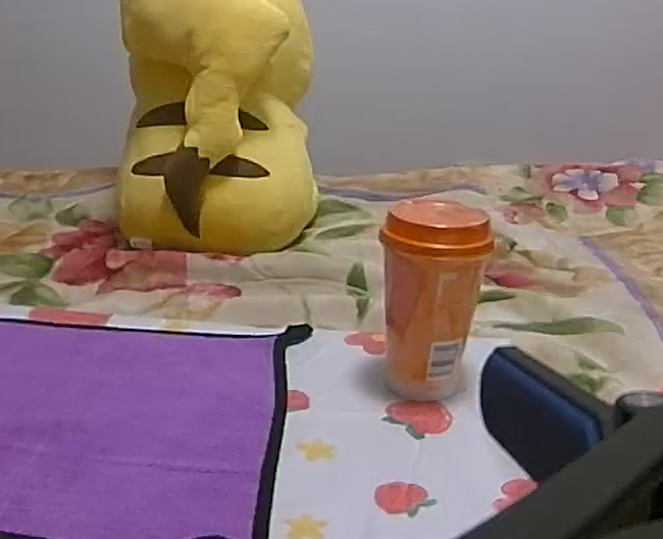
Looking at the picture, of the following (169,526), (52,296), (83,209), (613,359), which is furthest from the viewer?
(83,209)

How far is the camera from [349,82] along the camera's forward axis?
182.7 cm

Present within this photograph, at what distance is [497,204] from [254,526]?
736 millimetres

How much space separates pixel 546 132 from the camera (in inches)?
73.91

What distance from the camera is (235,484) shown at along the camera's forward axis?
1.446 ft

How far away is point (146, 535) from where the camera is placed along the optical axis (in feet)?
1.280

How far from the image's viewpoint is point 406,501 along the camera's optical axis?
43.8cm

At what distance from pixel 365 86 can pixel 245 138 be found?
1.039 m

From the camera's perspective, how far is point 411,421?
0.527 m

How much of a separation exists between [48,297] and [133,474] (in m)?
0.360

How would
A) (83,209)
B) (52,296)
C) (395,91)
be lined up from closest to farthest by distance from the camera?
(52,296) → (83,209) → (395,91)

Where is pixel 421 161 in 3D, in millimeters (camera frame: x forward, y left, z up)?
(1900, -231, 269)

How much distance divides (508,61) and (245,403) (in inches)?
59.28

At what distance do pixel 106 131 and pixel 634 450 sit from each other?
1916 millimetres

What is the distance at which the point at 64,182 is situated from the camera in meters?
1.112

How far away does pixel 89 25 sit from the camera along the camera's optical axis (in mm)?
1758

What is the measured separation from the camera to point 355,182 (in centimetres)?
114.2

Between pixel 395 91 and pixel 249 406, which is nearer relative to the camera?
pixel 249 406

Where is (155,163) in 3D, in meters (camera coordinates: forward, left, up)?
(0.834, 0.199, 0.119)

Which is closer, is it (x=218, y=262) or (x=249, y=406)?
(x=249, y=406)

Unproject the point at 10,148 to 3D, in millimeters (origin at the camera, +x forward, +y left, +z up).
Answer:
(1869, 853, 313)

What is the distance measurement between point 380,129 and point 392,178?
2.483ft
